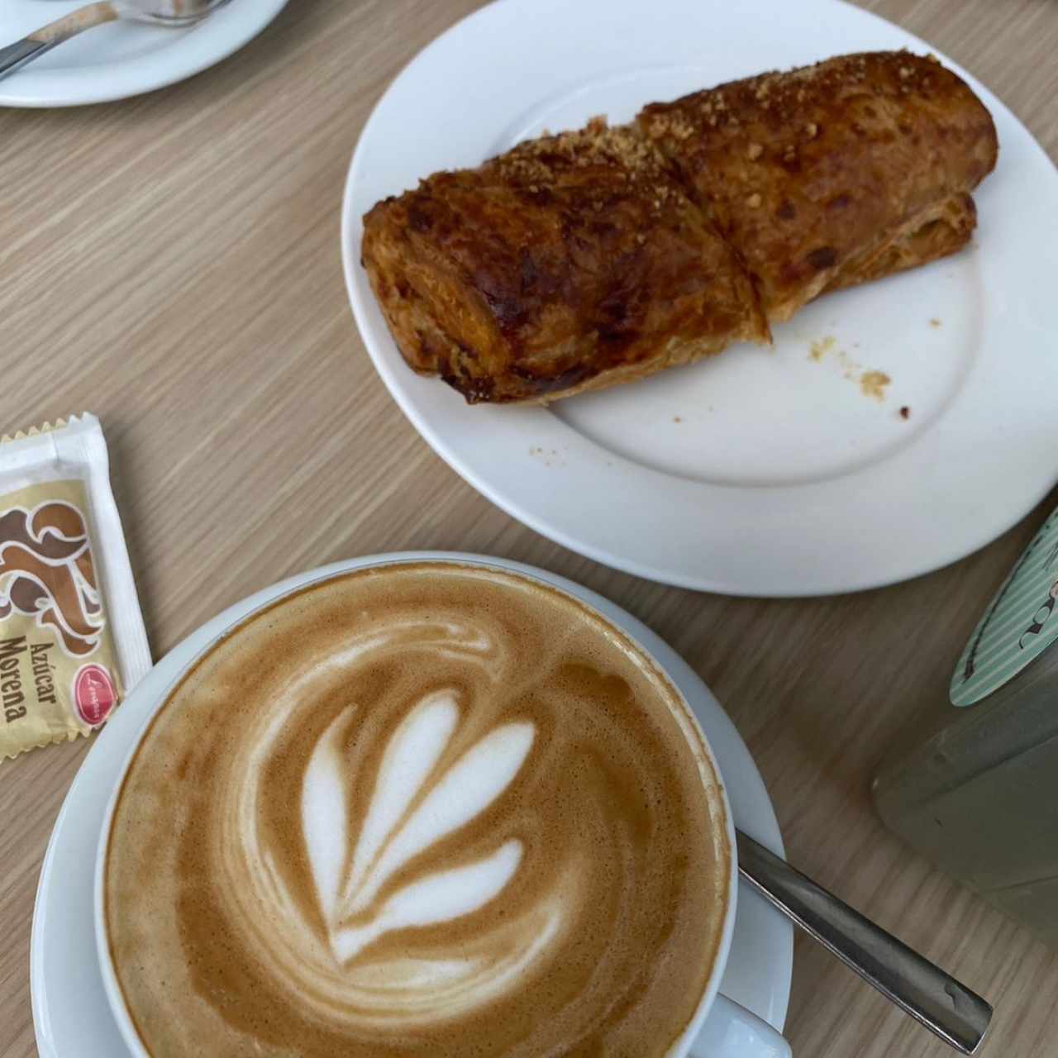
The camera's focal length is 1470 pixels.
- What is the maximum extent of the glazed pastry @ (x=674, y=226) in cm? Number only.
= 14.0
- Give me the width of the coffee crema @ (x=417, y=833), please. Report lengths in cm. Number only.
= 10.0
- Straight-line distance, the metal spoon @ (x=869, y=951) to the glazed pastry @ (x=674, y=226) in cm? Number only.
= 15.6
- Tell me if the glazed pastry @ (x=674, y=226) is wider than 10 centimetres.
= No
